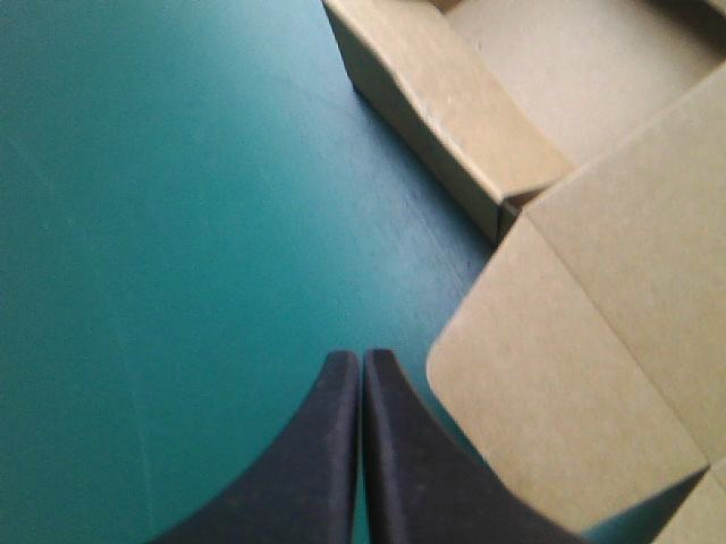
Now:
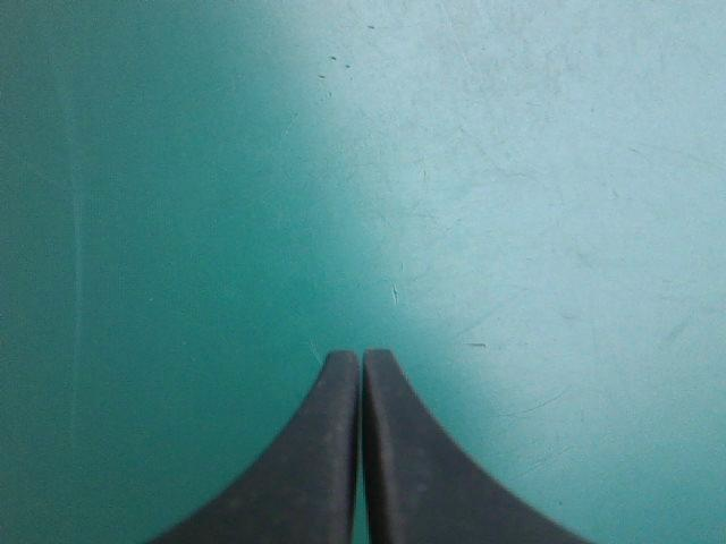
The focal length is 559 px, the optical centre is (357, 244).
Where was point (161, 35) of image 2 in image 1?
[200, 281]
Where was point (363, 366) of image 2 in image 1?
on the gripper
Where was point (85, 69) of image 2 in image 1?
[140, 318]
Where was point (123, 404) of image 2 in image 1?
out of view
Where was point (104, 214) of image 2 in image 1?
[170, 446]
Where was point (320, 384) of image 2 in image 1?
on the gripper
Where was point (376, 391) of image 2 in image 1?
on the gripper
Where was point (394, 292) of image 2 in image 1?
hidden
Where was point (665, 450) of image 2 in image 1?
out of view
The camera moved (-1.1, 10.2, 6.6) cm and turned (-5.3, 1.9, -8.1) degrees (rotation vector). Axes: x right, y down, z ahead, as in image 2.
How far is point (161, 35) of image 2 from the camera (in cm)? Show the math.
Match in image 1: (200, 281)
Lens distortion: small
Without the rotation = (200, 281) rotated by (5.3, -1.9, 8.1) degrees = (180, 205)
Parallax in y = 205 - 35 = 170 px
Pixels from centre = 205 - 244 = -39 px
Depth = (focal length * move down - pixels from centre * move ahead) / parallax = (559 * 10.2 - (-39) * 6.6) / 170 = (5701.8 - (-257.4)) / 170 = 5959.2 / 170 = 35.1 cm
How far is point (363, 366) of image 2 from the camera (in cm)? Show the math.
Match in image 1: it moves with the camera, so can't triangulate
Estimated depth ~ 10.9 cm
